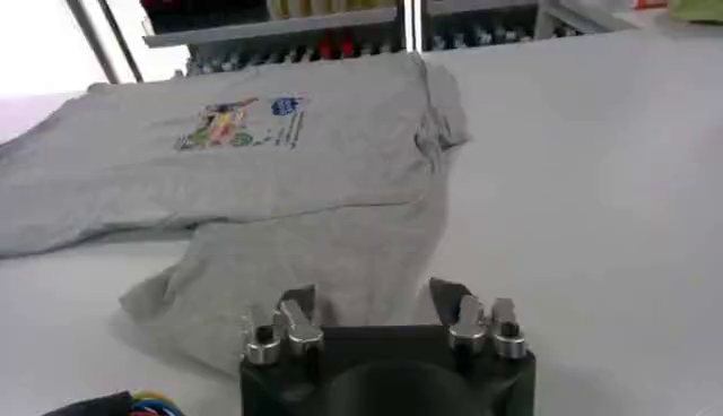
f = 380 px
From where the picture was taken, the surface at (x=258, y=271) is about 263 millimetres away.
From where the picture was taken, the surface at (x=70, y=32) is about 1926 millimetres away.
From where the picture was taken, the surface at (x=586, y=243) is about 250 millimetres away.
